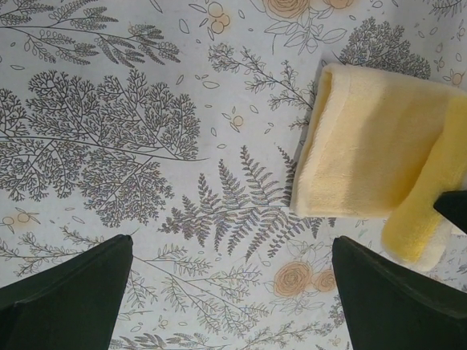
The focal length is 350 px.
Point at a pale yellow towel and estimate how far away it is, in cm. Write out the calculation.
Pixel: (376, 124)
Edge pixels: (360, 215), (396, 73)
Apparent size = √((396 − 360)² + (215 − 73)²) = 146 px
Real size ≈ 11.9 cm
Distance from the camera = focal length × real size ÷ apparent size = 350 × 11.9 ÷ 146 = 28.5 cm
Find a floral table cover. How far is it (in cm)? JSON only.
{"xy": [102, 116], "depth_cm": 21.6}
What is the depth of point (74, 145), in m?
0.22
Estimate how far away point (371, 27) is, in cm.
25.4
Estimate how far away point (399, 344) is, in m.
0.09
